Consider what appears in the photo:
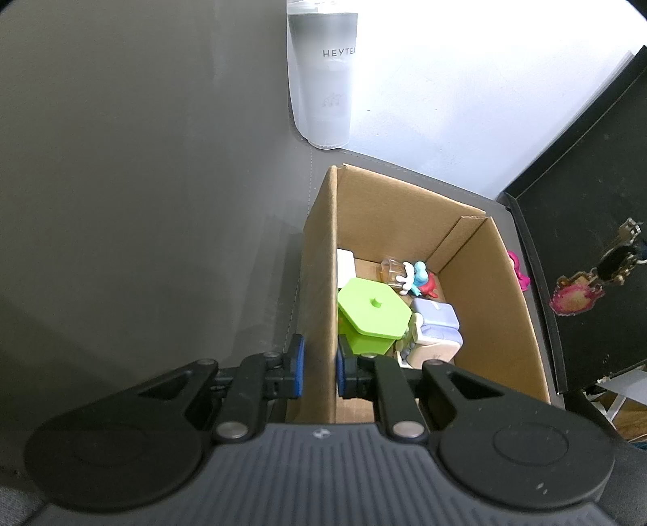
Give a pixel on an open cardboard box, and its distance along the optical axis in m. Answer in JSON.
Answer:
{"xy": [319, 259], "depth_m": 0.169}

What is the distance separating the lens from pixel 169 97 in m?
0.11

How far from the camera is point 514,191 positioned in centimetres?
44.5

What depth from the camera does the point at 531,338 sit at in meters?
0.18

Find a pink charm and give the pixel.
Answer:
(576, 297)

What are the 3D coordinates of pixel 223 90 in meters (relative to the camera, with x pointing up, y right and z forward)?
(0.117, -0.070, 0.166)

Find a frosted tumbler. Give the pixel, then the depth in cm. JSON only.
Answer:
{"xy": [323, 77], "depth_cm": 29.6}

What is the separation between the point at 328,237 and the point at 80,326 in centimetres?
12.8

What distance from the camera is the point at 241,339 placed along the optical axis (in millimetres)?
215

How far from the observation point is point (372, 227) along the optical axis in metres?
0.26

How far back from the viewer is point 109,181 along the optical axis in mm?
89

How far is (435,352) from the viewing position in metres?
0.21

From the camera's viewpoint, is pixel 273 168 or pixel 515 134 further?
pixel 515 134

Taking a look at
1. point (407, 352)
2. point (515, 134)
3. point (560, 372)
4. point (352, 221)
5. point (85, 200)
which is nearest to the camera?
point (85, 200)

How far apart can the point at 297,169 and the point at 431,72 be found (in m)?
0.23

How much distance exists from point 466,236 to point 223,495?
0.28 m

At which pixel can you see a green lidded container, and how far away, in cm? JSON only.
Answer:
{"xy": [373, 313], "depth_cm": 19.4}

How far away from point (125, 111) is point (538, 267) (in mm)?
504

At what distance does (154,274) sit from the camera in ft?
0.43

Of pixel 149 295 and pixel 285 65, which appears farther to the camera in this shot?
pixel 285 65

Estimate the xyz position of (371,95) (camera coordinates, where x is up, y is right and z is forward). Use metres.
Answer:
(0.239, 0.060, 0.368)
